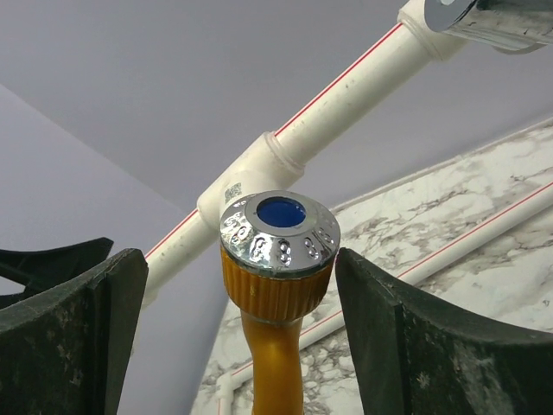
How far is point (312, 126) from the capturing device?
7.91 inches

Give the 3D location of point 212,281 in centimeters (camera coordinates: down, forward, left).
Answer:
(19.3, 97.4, 16.8)

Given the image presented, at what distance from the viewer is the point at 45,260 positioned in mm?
310

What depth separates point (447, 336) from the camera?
0.068 metres

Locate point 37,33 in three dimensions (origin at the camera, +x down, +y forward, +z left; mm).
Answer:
(-318, 652, 436)

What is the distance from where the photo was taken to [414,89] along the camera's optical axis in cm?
59.9

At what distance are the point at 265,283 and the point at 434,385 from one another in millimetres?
51

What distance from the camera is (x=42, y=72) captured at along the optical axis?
718 millimetres

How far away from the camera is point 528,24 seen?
0.383 feet

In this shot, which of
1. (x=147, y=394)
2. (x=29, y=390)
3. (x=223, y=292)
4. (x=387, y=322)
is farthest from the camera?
(x=223, y=292)

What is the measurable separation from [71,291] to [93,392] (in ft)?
0.094

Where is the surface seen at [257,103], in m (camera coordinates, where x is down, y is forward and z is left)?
(-0.188, 0.676, 0.034)

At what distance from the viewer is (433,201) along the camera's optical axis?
64.3 centimetres

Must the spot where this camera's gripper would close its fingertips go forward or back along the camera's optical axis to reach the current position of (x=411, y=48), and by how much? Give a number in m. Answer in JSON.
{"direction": "forward", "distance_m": 0.032}

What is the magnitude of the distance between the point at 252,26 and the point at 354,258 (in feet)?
1.737

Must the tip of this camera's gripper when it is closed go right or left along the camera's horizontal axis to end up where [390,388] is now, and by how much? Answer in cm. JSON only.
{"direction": "right", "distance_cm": 4.2}

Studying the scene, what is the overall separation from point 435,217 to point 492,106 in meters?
0.189

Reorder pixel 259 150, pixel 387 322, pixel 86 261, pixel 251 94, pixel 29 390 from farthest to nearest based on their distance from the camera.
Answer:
pixel 251 94 > pixel 86 261 > pixel 259 150 > pixel 387 322 > pixel 29 390

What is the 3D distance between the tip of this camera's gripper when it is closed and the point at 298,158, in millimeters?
81

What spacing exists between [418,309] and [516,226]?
1.686 feet

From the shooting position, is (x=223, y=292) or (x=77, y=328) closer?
(x=77, y=328)

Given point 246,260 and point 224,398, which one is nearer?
point 246,260

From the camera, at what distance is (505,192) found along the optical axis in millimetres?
557

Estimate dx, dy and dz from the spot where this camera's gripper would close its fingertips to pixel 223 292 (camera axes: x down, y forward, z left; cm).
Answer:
(20.5, 83.4, 12.7)

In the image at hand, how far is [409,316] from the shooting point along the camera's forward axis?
84 millimetres

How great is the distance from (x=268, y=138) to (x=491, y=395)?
0.172m

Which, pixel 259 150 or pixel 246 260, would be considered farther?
pixel 259 150
